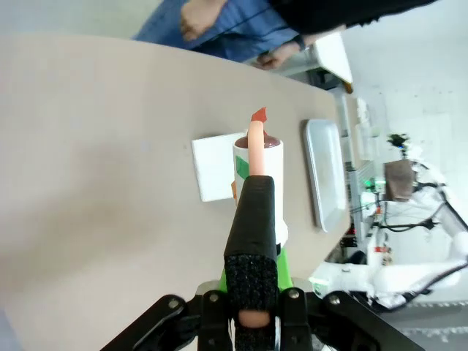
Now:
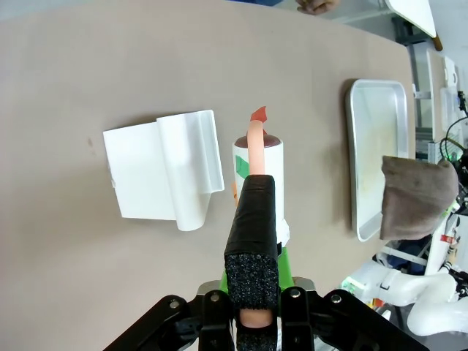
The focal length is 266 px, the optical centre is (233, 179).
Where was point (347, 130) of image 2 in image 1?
[305, 155]
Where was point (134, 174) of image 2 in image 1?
[218, 170]
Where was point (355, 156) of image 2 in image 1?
[314, 171]
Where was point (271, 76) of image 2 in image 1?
[266, 117]
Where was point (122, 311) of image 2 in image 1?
[197, 287]
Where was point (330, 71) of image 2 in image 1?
[293, 115]
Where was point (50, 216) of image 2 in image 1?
[155, 202]
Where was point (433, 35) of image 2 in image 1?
[350, 81]
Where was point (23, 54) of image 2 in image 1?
[136, 75]
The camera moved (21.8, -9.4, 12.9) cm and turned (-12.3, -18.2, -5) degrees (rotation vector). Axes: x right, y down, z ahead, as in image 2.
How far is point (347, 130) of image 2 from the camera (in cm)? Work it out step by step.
In image 1: (305, 155)
Lens distortion: too large to triangulate
Estimated depth: about 50.1 cm
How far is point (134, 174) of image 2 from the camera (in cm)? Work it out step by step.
In image 1: (218, 170)
Lens distortion: too large to triangulate
Estimated depth: about 26.9 cm
